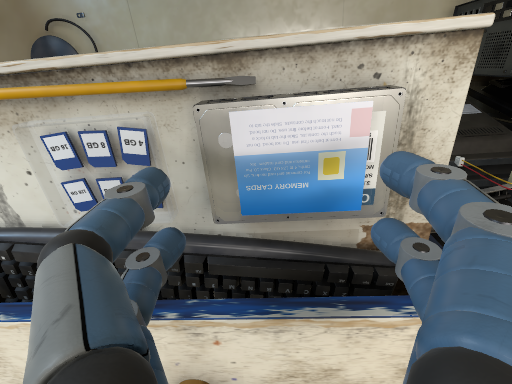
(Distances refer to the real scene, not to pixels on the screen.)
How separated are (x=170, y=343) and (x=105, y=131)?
0.576 ft

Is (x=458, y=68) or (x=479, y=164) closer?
(x=458, y=68)

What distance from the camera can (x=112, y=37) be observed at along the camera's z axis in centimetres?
76.3

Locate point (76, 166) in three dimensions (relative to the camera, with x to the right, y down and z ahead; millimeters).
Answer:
(-160, -23, 227)

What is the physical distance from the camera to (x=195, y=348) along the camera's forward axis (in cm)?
19.1

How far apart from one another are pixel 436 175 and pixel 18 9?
1127mm

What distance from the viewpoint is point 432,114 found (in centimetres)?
19.9

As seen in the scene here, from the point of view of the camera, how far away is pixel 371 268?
0.807 ft

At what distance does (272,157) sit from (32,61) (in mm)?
192

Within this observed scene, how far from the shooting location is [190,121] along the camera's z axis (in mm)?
211

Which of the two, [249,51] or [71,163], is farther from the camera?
[71,163]

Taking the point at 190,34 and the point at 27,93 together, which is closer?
the point at 27,93

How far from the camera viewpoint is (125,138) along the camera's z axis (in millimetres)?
213

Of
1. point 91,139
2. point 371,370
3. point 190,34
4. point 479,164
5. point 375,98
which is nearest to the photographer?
point 375,98

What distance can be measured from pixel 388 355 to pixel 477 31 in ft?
0.77

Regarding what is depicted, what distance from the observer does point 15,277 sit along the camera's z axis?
26.8cm

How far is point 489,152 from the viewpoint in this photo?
1.835ft

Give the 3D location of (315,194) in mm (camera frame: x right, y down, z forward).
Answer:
(47, 2, 204)

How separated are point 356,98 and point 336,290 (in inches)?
7.08

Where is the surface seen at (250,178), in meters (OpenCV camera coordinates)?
(-0.004, -0.011, 0.200)

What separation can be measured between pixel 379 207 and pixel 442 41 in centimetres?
12.5

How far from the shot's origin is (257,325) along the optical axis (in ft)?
0.58

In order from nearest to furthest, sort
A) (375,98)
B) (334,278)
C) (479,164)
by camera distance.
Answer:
1. (375,98)
2. (334,278)
3. (479,164)
